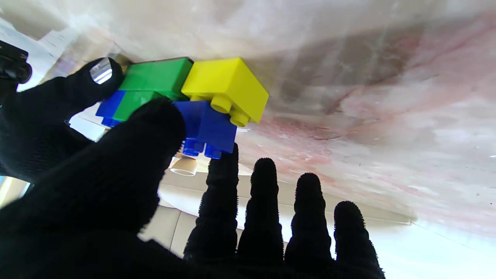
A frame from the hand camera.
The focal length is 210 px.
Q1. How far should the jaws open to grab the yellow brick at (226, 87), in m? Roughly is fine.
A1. About 0.03 m, judging by the image.

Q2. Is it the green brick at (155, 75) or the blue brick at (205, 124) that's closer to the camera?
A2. Pretty sure it's the blue brick.

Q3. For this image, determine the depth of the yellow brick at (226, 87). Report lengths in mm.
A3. It's about 97 mm away.

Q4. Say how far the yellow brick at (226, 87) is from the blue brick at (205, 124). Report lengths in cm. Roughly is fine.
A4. Looks like 2 cm.

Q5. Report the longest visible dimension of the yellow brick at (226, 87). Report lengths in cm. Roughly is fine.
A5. close to 5 cm

